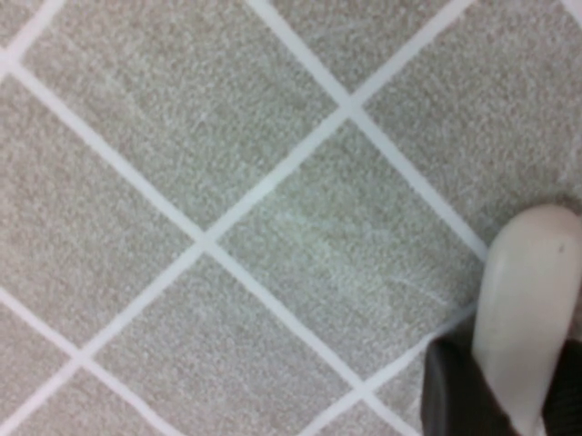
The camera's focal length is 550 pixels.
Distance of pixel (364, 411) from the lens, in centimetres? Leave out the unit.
12
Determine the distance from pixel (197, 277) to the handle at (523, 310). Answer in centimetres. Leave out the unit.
6
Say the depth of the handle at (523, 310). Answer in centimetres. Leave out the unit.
10
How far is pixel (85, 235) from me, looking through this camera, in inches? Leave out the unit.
4
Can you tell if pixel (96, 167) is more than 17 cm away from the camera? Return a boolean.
False
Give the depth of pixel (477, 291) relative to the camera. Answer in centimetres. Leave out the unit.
11
